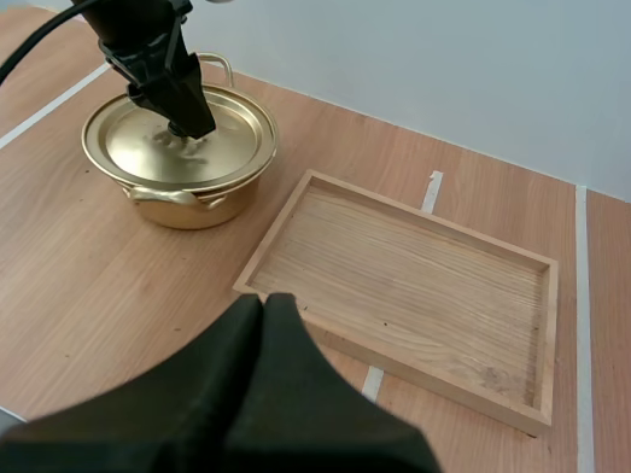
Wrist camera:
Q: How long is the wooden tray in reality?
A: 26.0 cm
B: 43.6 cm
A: A
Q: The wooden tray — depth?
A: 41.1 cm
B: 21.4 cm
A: A
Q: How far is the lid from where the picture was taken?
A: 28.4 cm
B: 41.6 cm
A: B
